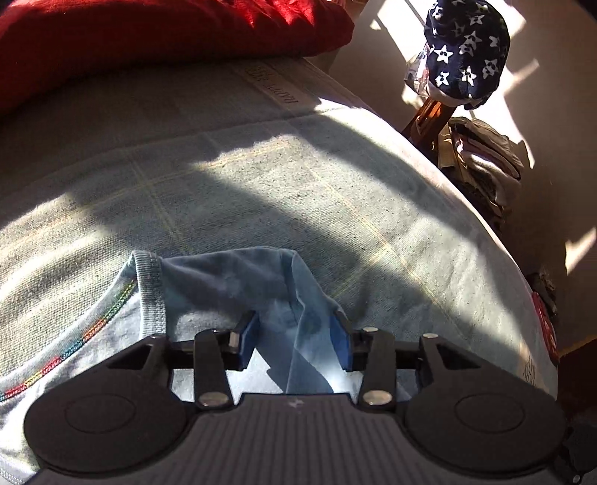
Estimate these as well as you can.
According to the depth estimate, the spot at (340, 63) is 1.316 m from the camera.
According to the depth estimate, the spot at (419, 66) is 0.836 m from the camera.
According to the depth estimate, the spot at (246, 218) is 0.203 m from the camera.
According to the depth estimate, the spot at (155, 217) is 0.172 m from the camera.
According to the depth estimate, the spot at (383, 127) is 0.430 m from the camera.
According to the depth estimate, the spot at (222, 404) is 0.058 m from the camera.
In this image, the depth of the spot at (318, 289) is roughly 0.170 m.
